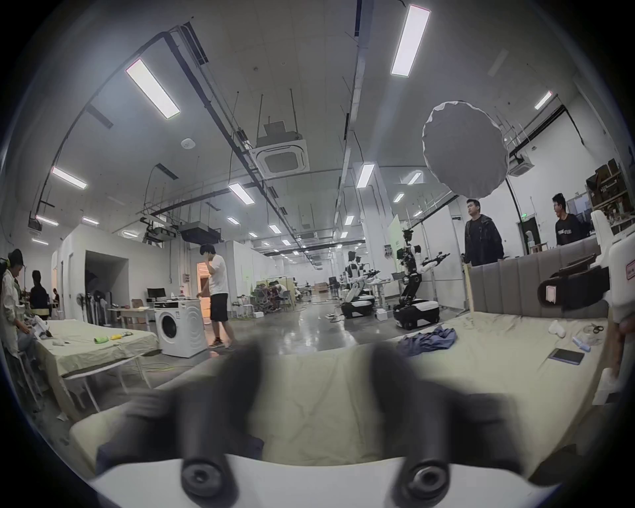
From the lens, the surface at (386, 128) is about 4.74 m away.
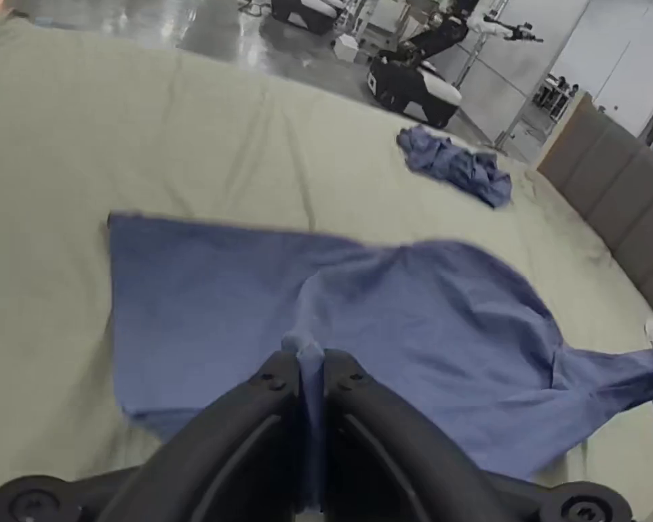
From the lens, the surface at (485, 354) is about 0.46 m away.
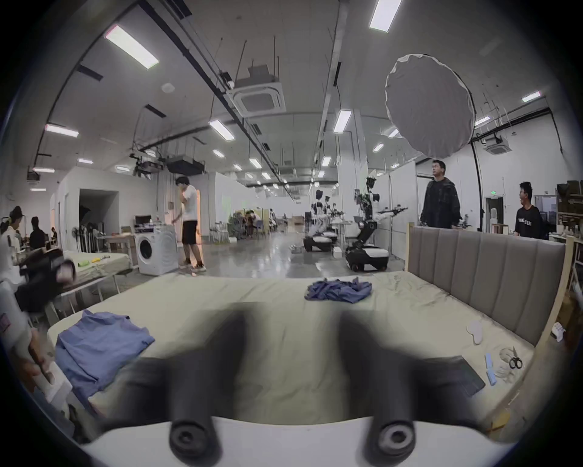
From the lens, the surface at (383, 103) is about 4.58 m away.
